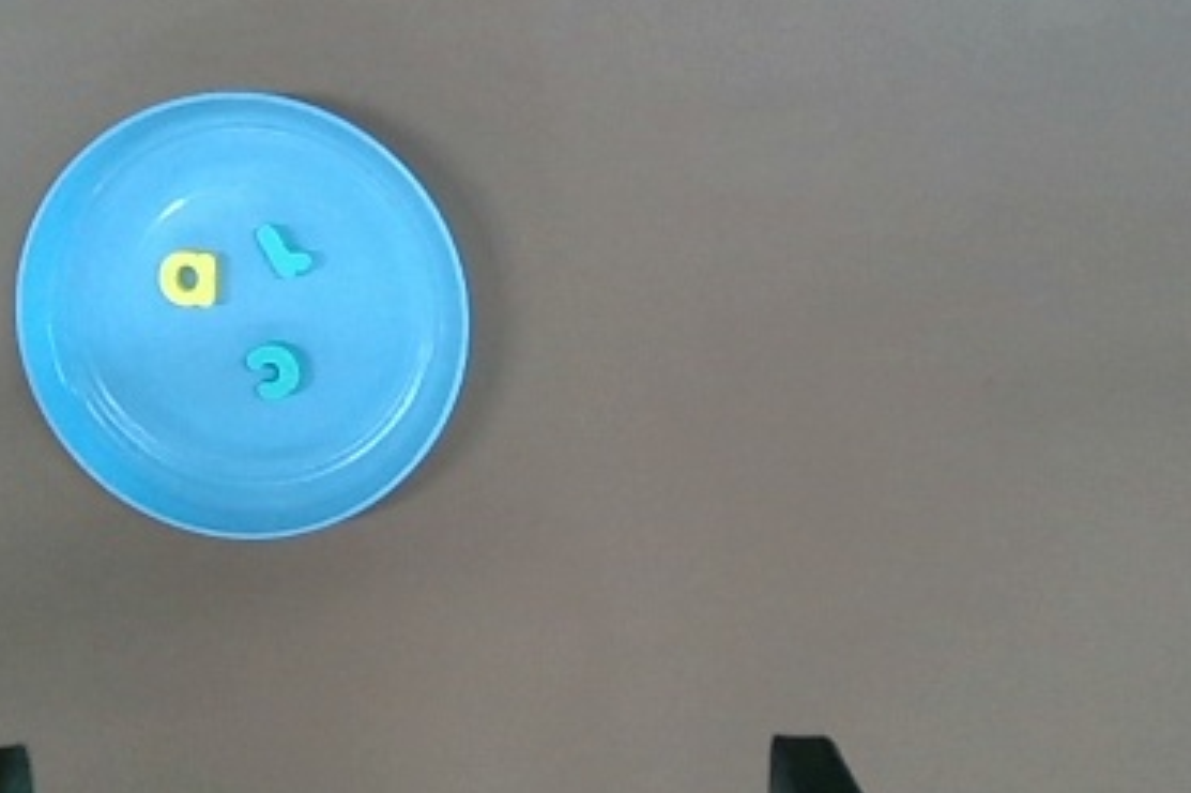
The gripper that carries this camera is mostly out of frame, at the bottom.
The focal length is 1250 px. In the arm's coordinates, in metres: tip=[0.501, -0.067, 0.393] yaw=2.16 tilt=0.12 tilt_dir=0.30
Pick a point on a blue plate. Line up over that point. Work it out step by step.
Blue plate: pixel (239, 293)
Where the gripper would land: (495, 258)
Offset right in the image ≈ -0.115 m
Offset up in the image ≈ -0.013 m
Image right, in the arm's axes = (cos(yaw), sin(yaw)) = (cos(2.16), sin(2.16)) = (-0.556, 0.831)
Image up, in the arm's axes = (-sin(yaw), cos(yaw)) = (-0.831, -0.556)
Move = offset right · image right + offset up · image up = -0.115 · (-0.556, 0.831) + (-0.013) · (-0.831, -0.556) = (0.075, -0.088) m
Target = tip + move = (0.501, -0.067) + (0.075, -0.088) = (0.576, -0.155) m
Length of the move = √(0.075² + (-0.088)²) = 0.116 m
Lined up to begin with (within 0.02 m)? 0.116 ≥ 0.02, so no
